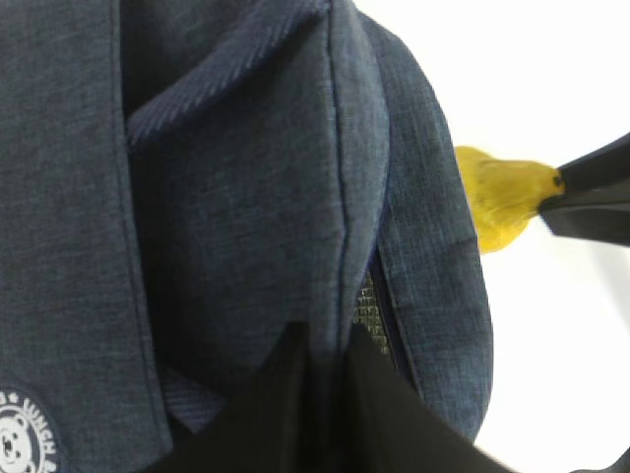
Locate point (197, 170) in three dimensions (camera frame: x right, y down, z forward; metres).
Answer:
(-0.031, -0.013, 0.126)

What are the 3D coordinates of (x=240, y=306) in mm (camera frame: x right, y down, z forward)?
(-19, 22, 123)

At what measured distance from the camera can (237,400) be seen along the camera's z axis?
0.266 ft

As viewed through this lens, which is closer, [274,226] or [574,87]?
[274,226]

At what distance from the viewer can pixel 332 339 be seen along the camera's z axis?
0.335 ft

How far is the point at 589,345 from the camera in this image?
0.430 m

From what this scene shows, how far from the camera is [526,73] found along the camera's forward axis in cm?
44.2

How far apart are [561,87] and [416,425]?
1.553ft

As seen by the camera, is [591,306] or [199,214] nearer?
[199,214]

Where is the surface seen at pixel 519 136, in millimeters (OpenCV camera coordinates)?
(178, -73, 423)

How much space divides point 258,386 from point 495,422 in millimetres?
339

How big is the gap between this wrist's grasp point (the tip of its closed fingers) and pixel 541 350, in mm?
343

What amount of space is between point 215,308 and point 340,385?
0.041m

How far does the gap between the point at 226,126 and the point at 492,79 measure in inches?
14.13

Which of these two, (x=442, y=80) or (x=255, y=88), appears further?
(x=442, y=80)

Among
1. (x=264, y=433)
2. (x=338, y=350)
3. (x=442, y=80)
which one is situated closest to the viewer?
(x=264, y=433)

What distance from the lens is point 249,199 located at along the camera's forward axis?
122 millimetres

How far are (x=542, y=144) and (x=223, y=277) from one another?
1.296 feet

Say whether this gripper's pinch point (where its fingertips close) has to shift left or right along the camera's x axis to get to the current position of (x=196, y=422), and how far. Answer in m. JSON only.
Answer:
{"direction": "left", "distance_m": 0.031}

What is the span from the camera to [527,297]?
40.2cm

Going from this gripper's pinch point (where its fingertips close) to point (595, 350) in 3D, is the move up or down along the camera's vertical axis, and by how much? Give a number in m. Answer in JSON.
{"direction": "down", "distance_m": 0.080}

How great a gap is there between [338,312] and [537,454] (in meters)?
0.366

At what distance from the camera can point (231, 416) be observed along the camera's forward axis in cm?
7.6

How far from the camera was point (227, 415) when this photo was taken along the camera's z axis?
0.251ft

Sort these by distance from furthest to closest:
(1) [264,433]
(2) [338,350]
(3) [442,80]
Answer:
(3) [442,80] → (2) [338,350] → (1) [264,433]

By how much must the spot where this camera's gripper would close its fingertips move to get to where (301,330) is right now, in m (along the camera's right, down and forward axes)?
(-0.006, -0.010, -0.010)

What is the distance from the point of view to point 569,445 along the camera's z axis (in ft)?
1.317
